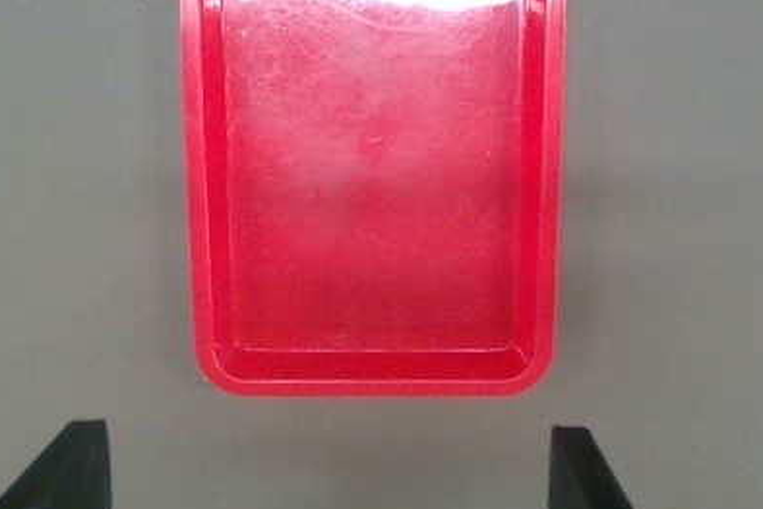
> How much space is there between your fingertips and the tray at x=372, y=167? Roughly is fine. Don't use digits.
forty centimetres
